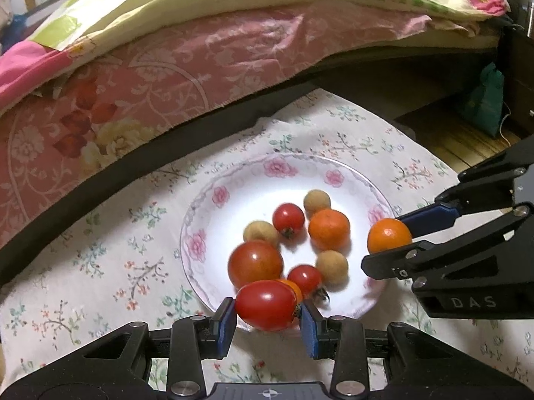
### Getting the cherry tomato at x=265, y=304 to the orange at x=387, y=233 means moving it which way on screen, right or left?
Right

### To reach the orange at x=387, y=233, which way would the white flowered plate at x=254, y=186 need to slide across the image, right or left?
Right

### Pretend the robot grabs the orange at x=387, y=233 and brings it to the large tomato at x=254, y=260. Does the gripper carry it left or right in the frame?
Left

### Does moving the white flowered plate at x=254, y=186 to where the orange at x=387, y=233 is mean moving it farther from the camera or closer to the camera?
Closer

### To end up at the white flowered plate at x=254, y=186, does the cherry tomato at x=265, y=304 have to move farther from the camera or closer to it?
Farther

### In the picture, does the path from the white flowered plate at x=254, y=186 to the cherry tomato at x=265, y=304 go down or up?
Down

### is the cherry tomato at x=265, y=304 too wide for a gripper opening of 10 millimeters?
Yes

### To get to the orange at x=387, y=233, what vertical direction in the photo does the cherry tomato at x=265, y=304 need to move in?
Up

